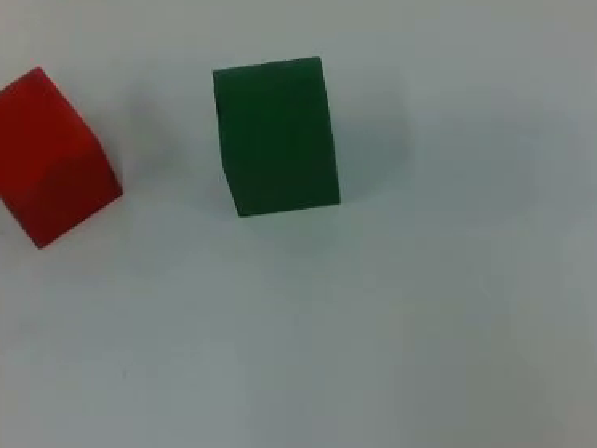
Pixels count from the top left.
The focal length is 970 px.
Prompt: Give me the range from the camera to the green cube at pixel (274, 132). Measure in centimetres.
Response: Its depth is about 42.2 cm.

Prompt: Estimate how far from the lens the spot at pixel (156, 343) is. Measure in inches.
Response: The camera is 17.3 in from the spot at pixel (156, 343).

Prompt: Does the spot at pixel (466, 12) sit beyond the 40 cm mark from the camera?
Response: yes

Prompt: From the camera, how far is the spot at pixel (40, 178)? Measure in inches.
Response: It's about 16.9 in away.

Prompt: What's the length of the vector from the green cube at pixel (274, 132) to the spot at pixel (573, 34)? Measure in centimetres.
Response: It comes to 17.3 cm.

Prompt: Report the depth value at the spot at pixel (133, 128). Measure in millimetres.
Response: That's 493 mm.

